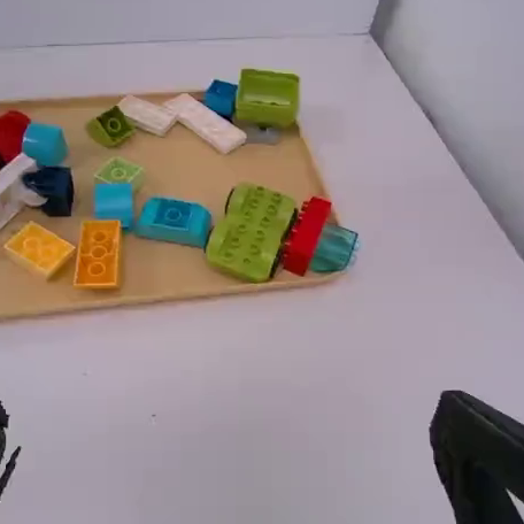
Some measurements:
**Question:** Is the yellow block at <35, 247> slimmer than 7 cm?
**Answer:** yes

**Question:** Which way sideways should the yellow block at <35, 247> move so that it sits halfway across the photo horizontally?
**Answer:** right

